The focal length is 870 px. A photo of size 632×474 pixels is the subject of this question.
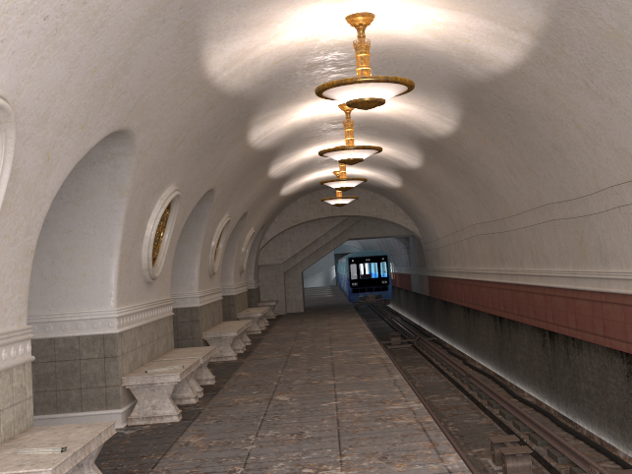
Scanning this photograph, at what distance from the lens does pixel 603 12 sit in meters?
6.76

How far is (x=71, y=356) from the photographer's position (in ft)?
30.5

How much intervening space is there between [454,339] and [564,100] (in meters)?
15.9

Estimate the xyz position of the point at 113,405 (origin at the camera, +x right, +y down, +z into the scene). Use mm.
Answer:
(-2084, 1737, 9284)

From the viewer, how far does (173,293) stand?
50.2 ft

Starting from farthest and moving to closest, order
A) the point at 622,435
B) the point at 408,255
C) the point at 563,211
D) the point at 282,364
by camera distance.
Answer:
the point at 408,255
the point at 282,364
the point at 563,211
the point at 622,435

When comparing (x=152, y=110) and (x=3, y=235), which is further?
(x=152, y=110)

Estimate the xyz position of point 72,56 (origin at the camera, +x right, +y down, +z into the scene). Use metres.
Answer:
(-1.59, -1.18, 5.79)

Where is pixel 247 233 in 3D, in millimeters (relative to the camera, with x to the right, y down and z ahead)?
(-1737, -95, 22354)

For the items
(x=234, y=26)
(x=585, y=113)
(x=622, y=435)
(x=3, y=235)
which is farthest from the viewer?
(x=622, y=435)

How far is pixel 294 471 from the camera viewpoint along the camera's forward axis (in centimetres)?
666

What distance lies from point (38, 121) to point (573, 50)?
15.4 feet

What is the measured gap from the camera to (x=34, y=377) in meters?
9.30

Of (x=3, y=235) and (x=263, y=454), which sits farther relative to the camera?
(x=263, y=454)

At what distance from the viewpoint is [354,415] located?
29.1 ft

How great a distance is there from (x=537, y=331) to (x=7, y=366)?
1025cm

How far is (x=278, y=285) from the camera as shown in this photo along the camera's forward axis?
1161 inches

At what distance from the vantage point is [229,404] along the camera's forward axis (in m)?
10.3

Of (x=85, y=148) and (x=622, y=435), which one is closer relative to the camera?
(x=85, y=148)

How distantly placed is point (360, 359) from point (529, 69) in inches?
252

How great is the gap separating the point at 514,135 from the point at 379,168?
1026 cm

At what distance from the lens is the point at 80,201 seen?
9.05m

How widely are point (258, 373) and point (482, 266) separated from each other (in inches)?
281
